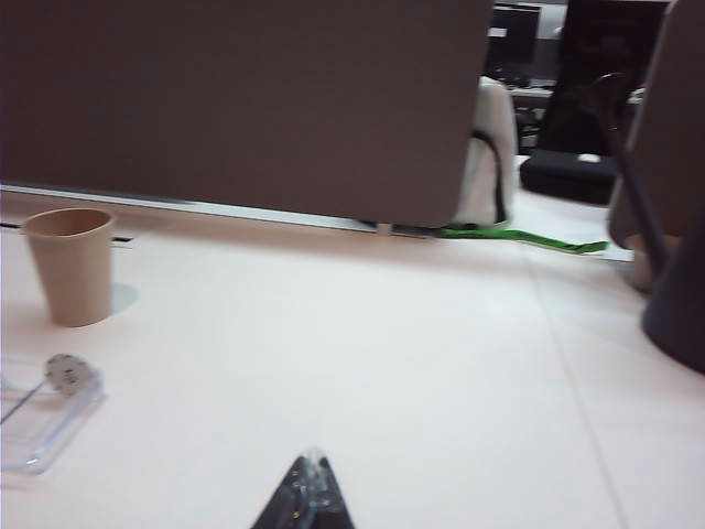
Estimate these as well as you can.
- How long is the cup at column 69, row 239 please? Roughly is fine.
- 11 centimeters.
